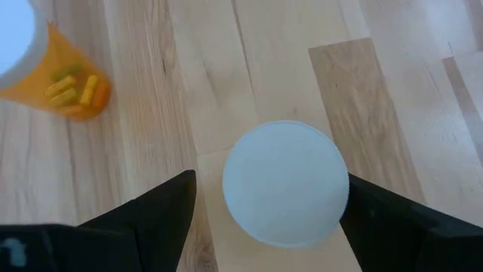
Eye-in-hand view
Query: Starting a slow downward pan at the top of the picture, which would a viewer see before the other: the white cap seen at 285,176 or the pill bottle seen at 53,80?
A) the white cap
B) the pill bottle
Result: B) the pill bottle
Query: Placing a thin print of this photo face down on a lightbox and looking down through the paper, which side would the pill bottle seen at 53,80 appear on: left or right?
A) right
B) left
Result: A) right
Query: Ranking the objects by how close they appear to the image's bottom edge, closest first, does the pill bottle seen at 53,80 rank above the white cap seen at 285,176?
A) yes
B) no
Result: B) no
